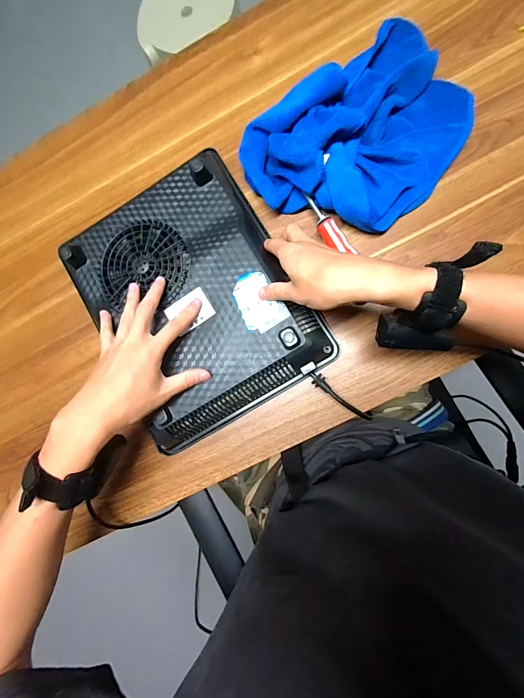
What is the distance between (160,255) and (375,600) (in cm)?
41.8

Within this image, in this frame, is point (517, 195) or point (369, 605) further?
point (517, 195)

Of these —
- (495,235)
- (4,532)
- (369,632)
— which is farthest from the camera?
(495,235)

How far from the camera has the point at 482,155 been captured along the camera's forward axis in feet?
1.35

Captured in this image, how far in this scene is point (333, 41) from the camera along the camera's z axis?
0.45 meters

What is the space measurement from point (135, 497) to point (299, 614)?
276mm

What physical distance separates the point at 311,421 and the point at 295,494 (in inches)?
5.71

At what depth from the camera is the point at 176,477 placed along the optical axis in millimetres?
450

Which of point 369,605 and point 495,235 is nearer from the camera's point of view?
point 369,605

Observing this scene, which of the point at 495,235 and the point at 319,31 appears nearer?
the point at 495,235

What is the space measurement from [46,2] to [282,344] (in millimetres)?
2283

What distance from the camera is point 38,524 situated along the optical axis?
299 mm

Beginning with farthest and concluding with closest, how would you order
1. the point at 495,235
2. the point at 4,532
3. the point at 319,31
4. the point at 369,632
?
1. the point at 319,31
2. the point at 495,235
3. the point at 4,532
4. the point at 369,632

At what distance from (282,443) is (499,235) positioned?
381mm

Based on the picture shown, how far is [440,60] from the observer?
1.401 ft

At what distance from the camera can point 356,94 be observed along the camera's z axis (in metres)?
0.41

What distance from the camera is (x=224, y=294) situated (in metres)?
0.39

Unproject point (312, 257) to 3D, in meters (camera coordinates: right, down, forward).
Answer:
(0.049, -0.090, 0.310)

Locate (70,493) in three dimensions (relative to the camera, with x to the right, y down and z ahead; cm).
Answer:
(-17.8, 13.4, 30.5)

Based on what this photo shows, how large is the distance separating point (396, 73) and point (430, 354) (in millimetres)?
363

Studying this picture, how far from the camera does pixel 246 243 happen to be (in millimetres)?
391

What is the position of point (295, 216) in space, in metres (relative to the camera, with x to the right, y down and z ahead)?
(0.047, -0.184, 0.442)

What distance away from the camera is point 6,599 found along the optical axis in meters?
0.29
